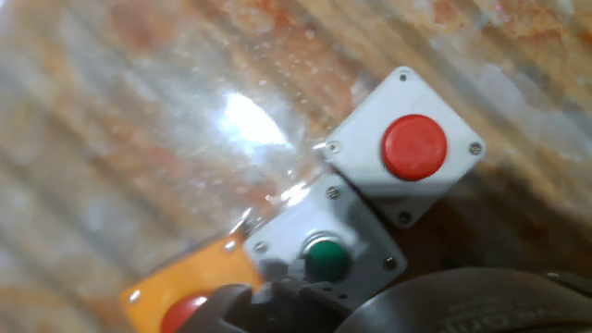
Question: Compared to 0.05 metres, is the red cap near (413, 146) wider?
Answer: No

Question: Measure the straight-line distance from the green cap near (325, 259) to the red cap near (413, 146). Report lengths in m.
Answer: 0.078 metres

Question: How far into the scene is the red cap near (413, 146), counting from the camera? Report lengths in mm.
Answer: 220 millimetres

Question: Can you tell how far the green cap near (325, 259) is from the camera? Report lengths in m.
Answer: 0.230 metres

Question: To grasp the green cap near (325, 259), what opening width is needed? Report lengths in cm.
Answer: 2.5 centimetres

